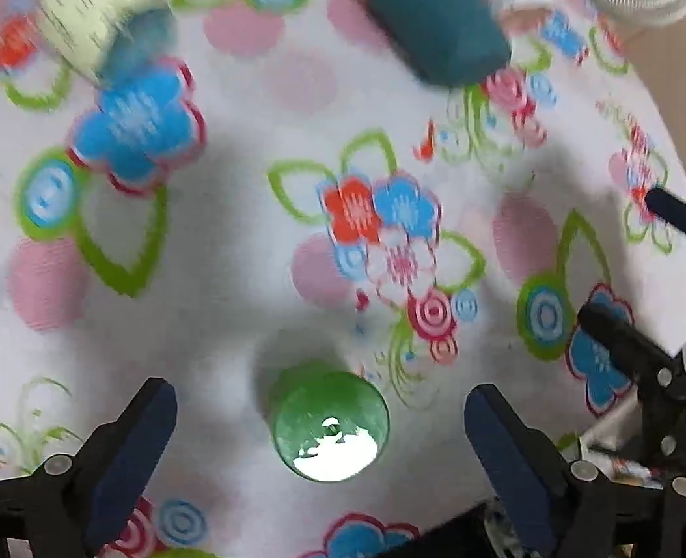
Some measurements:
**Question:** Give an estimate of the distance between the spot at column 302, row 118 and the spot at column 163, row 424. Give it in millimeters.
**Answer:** 183

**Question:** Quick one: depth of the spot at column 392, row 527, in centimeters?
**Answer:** 19.8

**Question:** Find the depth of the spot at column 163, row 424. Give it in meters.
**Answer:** 0.100

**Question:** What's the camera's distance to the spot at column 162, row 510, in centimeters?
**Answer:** 17.4

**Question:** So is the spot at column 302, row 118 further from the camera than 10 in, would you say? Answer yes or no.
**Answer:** no

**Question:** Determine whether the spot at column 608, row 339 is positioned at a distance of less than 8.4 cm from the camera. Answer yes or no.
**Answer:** no

